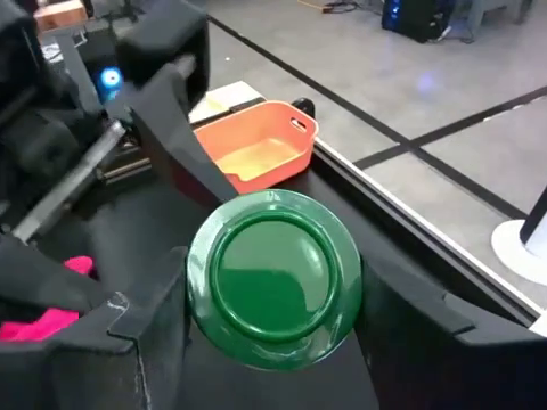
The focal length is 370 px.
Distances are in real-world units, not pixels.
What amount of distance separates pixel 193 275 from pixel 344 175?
39.1 centimetres

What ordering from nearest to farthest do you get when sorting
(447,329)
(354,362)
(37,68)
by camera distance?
(447,329), (37,68), (354,362)

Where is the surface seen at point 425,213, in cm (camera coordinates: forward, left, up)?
(160.2, -63.0, -3.5)

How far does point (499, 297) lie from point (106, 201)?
442mm

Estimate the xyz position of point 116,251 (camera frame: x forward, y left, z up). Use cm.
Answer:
(40.6, 17.7, -5.2)

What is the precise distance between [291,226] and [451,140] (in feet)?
6.96

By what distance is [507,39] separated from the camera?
9.412 feet

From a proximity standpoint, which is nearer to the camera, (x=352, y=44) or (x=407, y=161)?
(x=407, y=161)

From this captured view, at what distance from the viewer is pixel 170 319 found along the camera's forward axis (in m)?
0.07

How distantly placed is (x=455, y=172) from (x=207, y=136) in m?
1.60

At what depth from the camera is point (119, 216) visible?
1.463 feet

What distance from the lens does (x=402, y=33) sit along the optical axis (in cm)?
306.3

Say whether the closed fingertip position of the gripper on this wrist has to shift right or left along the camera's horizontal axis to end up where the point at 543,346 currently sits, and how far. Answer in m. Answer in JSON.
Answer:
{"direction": "right", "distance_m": 0.031}

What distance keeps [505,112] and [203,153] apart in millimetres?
2447

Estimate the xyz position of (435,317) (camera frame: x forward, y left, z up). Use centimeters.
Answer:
(6.8, -2.9, -2.0)

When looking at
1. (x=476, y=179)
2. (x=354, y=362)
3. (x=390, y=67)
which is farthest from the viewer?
(x=390, y=67)

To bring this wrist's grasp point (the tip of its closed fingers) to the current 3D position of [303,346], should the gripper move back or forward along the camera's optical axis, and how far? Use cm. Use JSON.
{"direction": "back", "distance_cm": 2.0}

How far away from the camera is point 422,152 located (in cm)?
191.7

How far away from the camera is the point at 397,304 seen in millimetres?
78

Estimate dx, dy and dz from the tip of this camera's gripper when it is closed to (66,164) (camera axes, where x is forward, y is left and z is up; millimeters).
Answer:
(38, 88, 35)

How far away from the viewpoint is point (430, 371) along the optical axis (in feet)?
0.22

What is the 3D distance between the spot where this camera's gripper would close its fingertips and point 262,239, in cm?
2.0

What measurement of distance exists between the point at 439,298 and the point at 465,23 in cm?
343.0

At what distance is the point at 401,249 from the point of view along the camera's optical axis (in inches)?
15.65

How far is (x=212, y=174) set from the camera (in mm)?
153

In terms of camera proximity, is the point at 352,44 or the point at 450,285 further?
the point at 352,44

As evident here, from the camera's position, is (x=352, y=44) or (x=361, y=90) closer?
(x=361, y=90)
